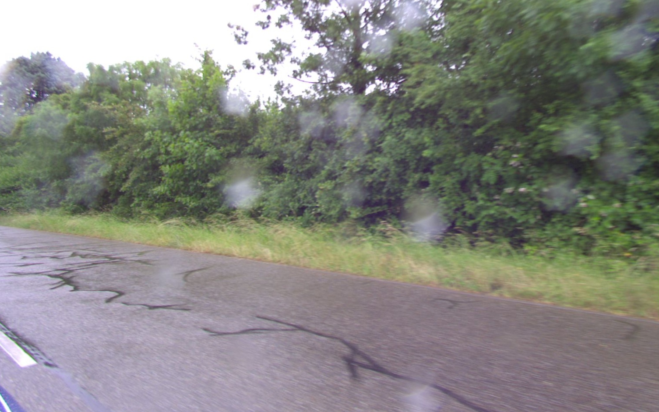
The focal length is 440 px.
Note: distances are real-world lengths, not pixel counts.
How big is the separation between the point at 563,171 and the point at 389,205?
415cm

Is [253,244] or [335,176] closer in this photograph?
[253,244]

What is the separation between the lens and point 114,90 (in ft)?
65.0

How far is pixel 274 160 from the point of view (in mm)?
13576

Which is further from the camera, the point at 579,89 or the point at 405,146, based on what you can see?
the point at 405,146

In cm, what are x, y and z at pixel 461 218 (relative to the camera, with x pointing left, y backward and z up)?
(-279, -909, -25)

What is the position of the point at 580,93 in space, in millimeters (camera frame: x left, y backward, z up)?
(-4244, -7121, 1837)

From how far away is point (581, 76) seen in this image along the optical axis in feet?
21.0

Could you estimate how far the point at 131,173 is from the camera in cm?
1760

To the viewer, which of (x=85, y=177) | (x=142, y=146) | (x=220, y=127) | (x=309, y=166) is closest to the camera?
(x=309, y=166)

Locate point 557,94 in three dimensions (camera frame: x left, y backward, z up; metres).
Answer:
(-4.18, -7.74, 1.99)

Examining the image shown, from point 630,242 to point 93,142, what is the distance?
22.2m

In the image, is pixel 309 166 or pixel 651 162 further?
pixel 309 166

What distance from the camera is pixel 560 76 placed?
7374 mm

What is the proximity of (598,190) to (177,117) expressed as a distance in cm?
1394

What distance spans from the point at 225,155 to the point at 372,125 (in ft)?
23.3

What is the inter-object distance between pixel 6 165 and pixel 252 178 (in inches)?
818

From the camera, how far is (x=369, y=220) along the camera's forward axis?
11173mm

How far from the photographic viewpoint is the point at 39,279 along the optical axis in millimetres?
7856

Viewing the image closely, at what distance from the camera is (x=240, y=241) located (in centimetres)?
1083

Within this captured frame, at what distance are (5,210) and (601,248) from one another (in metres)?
26.2

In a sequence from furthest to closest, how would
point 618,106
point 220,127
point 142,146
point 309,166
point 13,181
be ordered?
point 13,181, point 142,146, point 220,127, point 309,166, point 618,106

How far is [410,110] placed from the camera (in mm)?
10864
